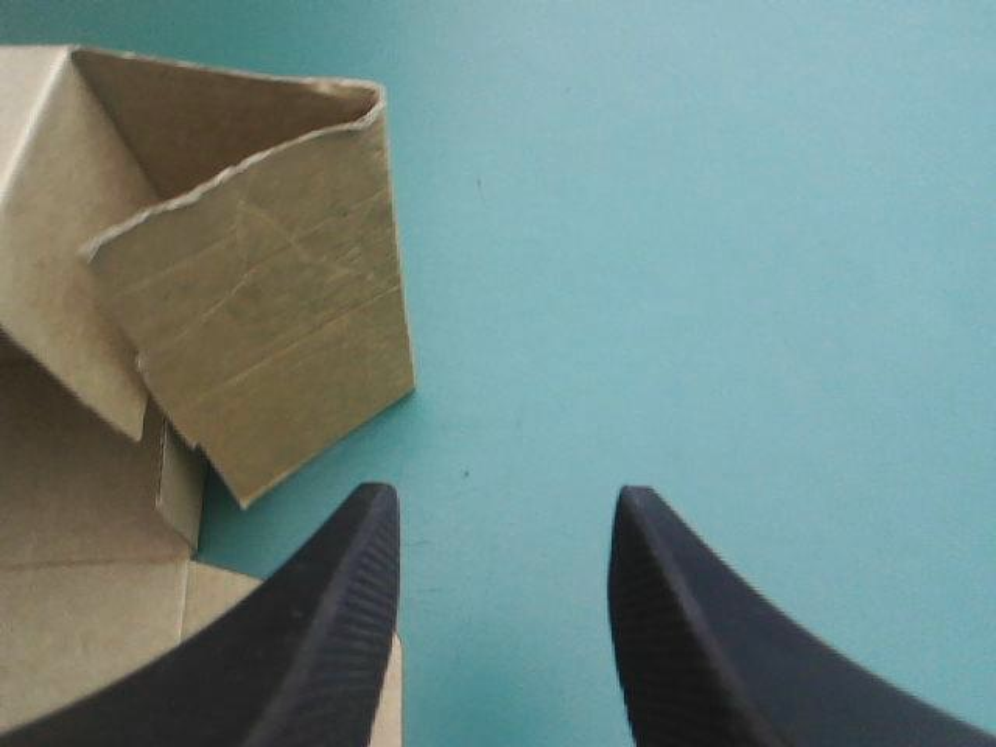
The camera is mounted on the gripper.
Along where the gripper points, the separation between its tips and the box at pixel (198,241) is 128 millimeters.
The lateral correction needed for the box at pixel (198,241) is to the left.
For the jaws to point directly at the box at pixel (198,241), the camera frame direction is up.
